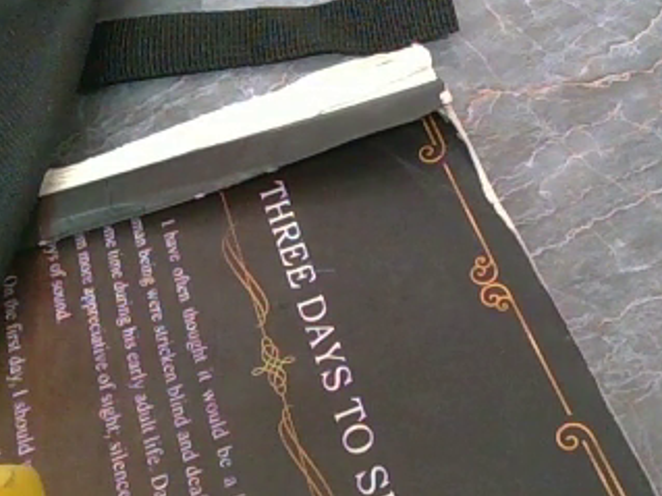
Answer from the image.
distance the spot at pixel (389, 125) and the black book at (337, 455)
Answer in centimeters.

7.7 cm

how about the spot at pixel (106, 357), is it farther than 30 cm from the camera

nope

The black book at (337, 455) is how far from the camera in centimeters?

15.5 cm

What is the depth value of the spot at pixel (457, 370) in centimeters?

15.9 cm

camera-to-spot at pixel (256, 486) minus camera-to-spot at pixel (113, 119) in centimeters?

-8.5 cm

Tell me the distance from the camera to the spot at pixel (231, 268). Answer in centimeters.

17.9 cm

